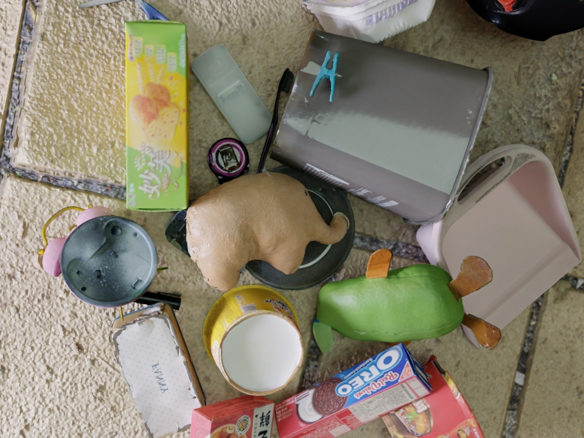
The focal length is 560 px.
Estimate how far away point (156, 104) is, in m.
0.650
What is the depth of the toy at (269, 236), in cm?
72.5
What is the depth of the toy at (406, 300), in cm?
74.3
